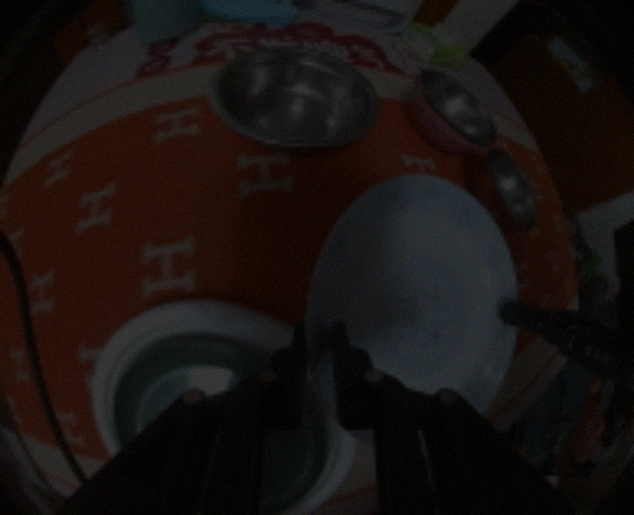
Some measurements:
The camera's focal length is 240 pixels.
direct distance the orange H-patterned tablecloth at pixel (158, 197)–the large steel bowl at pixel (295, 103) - 17.1 centimetres
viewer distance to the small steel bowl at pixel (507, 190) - 23.7 centimetres
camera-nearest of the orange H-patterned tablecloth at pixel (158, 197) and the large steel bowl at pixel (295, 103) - the orange H-patterned tablecloth
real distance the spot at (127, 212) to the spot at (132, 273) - 5.8 centimetres
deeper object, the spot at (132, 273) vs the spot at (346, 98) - the spot at (346, 98)
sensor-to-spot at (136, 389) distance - 13.9 centimetres
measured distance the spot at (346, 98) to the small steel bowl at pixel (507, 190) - 23.5 centimetres
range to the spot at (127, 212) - 16.8 centimetres
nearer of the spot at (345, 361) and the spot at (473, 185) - the spot at (345, 361)
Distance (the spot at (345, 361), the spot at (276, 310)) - 10.7 centimetres
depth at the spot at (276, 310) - 18.6 centimetres
